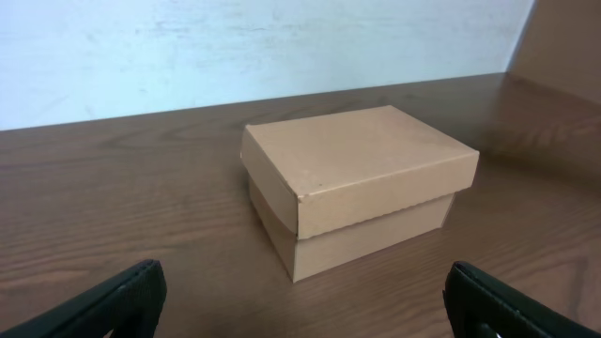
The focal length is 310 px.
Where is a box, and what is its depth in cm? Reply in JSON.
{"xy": [358, 173], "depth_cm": 25.4}
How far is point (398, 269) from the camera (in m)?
0.307
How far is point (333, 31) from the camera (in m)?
0.632
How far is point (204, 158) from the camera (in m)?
0.453
